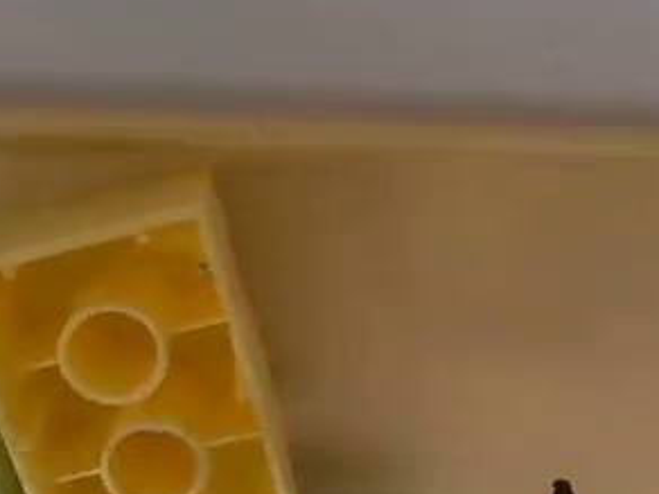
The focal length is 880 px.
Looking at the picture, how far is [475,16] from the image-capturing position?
0.123m

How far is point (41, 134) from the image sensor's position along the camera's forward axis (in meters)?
0.113

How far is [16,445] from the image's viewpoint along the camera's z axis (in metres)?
0.106

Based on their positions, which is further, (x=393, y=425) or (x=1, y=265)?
(x=393, y=425)

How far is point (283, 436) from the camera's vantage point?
4.85 inches

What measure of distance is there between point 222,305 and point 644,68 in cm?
6.9

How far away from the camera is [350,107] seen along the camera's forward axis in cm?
12.2

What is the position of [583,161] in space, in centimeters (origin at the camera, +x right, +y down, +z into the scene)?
(3.5, -1.2, 12.6)

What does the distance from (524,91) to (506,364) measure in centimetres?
4.0

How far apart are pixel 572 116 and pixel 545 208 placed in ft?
0.044

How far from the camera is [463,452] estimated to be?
0.138m

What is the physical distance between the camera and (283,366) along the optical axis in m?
0.131

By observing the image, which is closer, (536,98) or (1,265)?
(1,265)

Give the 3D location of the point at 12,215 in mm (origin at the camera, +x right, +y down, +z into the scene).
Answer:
(-44, -4, 119)

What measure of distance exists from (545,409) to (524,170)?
38 mm

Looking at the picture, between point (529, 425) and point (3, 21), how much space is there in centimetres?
9.7

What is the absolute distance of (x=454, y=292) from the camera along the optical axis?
130 millimetres

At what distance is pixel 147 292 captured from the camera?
0.344 feet

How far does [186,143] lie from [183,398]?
3.4cm

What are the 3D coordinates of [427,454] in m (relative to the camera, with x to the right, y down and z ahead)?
(0.015, 0.032, 0.138)
